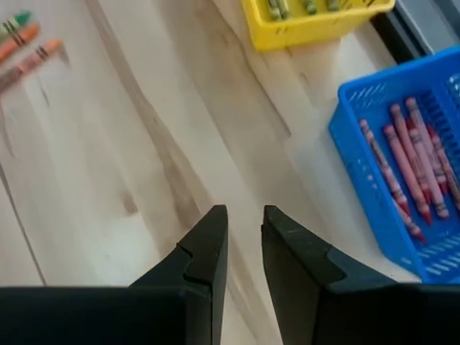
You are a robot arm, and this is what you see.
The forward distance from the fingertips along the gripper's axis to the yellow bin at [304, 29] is 174 mm.
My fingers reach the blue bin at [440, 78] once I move 170 mm to the right, 38 mm up and 169 mm forward.
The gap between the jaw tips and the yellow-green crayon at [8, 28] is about 292 mm.
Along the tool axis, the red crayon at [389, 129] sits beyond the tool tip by 171 mm.
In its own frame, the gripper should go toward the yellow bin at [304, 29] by 56 mm to the right and 74 mm up.
